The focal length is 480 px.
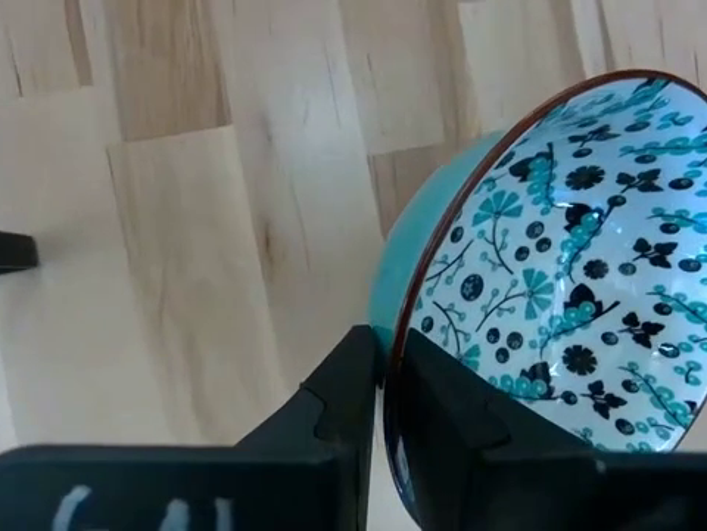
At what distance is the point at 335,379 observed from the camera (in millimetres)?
77

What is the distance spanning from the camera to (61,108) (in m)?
0.145

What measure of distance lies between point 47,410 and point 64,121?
90mm

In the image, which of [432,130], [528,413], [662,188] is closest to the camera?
[528,413]

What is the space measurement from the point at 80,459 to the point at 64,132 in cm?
14.3

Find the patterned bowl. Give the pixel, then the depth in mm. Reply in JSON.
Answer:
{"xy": [581, 280], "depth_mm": 146}

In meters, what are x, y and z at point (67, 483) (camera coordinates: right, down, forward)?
(-0.021, 0.016, 0.034)

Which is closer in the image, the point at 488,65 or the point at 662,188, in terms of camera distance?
the point at 662,188

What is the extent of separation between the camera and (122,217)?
0.483ft

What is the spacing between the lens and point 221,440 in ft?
0.492

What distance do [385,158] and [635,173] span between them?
7.2 cm

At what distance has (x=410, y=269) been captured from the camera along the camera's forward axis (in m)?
0.090

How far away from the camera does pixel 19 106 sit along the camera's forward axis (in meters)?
0.144

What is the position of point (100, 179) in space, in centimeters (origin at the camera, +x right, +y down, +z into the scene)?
(-7.8, -2.7, 14.6)

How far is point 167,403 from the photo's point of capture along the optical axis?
0.487 ft

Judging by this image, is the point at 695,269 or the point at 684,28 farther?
the point at 684,28

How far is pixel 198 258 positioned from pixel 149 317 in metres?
0.024

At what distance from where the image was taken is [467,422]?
0.065 metres
